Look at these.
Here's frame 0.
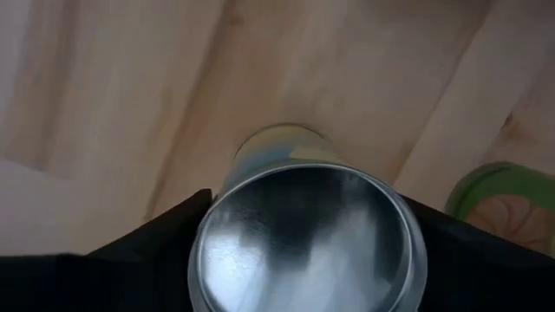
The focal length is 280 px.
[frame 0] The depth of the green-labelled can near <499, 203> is 155 mm.
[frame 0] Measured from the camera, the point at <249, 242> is 77 mm away.
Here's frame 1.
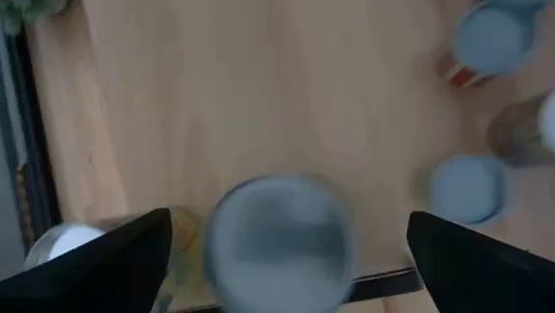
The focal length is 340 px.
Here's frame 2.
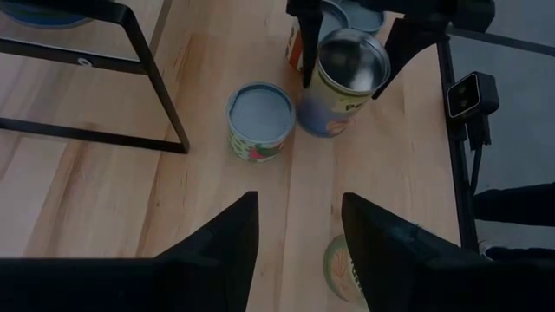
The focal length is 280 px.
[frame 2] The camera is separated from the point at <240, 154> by 291 mm.
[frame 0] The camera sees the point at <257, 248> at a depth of 77 mm.
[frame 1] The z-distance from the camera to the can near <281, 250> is 142 mm.
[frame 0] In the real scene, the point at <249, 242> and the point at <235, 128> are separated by 101 mm, point to point.
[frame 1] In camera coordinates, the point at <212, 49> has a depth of 258 mm.
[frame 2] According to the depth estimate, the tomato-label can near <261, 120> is 265 mm from the camera.
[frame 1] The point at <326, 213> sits 139 mm from the camera.
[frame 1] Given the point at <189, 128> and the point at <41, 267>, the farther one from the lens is the point at <189, 128>.
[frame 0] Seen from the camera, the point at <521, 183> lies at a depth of 155 mm.
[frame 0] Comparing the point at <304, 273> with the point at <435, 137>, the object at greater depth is the point at <435, 137>.
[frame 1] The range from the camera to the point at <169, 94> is 262 mm.
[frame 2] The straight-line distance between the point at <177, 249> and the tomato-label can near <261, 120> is 211 mm.
